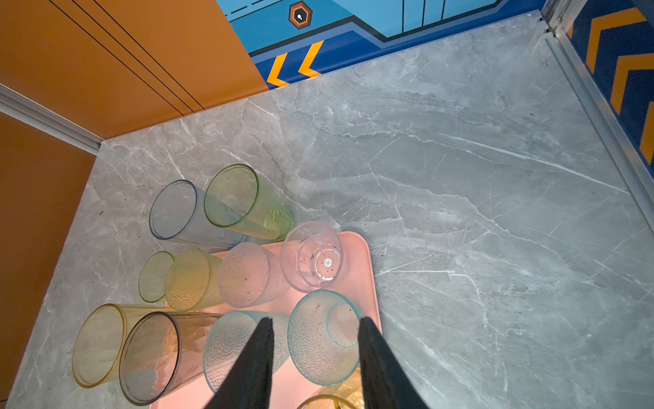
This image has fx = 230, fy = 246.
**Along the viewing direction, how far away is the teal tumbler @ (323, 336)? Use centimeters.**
Roughly 23.4 centimeters

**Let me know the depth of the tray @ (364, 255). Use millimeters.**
Roughly 350 millimeters

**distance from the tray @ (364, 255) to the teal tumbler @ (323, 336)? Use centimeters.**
Roughly 14.3 centimeters

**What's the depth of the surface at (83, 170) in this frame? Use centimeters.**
Roughly 70.4 centimeters

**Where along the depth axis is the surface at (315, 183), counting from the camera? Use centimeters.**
Roughly 42.9 centimeters

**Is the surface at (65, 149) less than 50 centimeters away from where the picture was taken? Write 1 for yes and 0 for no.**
0

